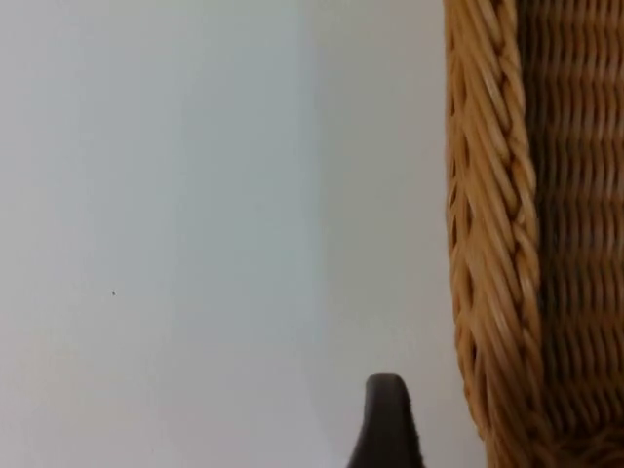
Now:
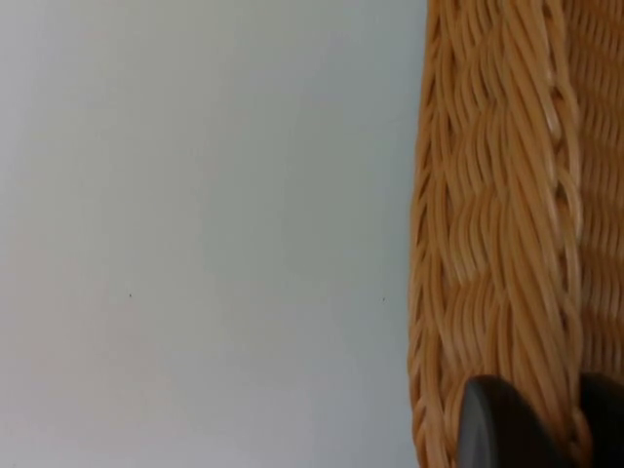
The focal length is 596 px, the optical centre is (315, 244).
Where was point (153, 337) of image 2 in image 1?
[152, 341]
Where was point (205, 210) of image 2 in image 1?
[194, 161]
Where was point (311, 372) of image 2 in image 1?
[381, 349]
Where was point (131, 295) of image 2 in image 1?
[113, 293]
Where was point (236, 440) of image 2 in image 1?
[287, 452]
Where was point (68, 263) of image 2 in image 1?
[23, 268]
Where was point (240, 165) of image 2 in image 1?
[235, 89]
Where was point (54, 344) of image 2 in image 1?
[24, 372]
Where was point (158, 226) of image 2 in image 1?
[134, 196]
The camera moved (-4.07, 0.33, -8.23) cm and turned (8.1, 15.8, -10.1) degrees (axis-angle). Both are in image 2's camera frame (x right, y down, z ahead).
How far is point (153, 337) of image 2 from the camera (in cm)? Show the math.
Match in image 1: (152, 341)
Lens distortion: small
With the camera's turn undone = (152, 341) rotated by (-8.1, -15.8, 10.1) degrees = (-79, 398)
Shift in x = -79 - 153 = -232 px
Pixels from centre = -79 - 315 = -394 px
Depth = (focal length × move right - pixels from centre × move ahead) / shift = (596 × (-4.07) - (-394) × (-8.23)) / (-232) = (-2425.72 - 3242.62) / (-232) = -5668.34 / (-232) = 24.4 cm
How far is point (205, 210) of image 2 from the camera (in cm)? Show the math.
Match in image 1: (194, 161)
Lens distortion: small
With the camera's turn undone = (194, 161) rotated by (-8.1, -15.8, 10.1) degrees = (22, 205)
Shift in x = 22 - 205 = -183 px
Pixels from centre = 22 - 315 = -293 px
Depth = (focal length × move right - pixels from centre × move ahead) / shift = (596 × (-4.07) - (-293) × (-8.23)) / (-183) = (-2425.72 - 2411.39) / (-183) = -4837.11 / (-183) = 26.4 cm
